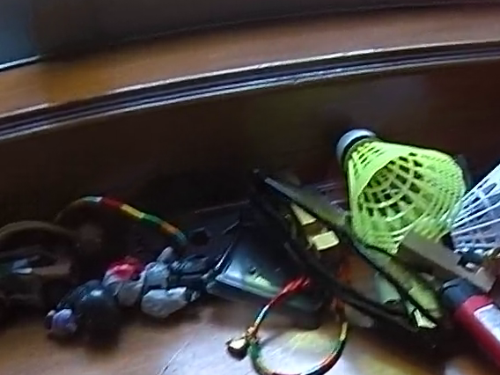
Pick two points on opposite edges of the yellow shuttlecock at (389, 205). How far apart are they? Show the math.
True span: about 5.4 cm
Opposite edges: (377, 247), (407, 145)
Apparent span = sqrt((407 - 377)^2 + (247 - 145)^2) = 106 px
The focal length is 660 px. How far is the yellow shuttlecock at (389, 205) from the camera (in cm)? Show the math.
Depth = focal length * true span / apparent span = 660 * 5.4 / 106 = 33.6 cm
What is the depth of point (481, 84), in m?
0.404
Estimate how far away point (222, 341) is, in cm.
32.0
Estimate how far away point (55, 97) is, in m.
0.334
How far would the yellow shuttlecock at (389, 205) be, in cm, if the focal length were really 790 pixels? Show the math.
Depth = focal length * true span / apparent span = 790 * 5.4 / 106 = 40.2 cm
